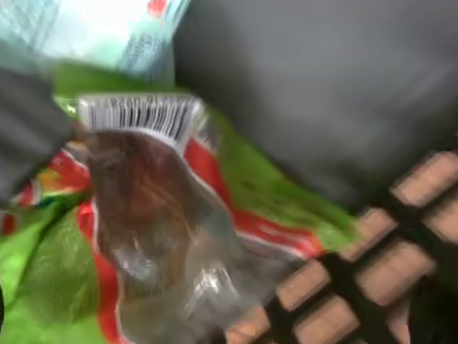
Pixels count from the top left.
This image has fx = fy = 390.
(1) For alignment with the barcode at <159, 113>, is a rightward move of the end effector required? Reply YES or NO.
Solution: NO.
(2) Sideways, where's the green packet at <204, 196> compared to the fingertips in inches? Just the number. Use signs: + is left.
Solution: -0.1
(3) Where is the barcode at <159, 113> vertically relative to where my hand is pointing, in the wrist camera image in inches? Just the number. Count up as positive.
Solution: 1.1
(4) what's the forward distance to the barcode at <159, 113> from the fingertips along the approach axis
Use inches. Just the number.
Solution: 2.4
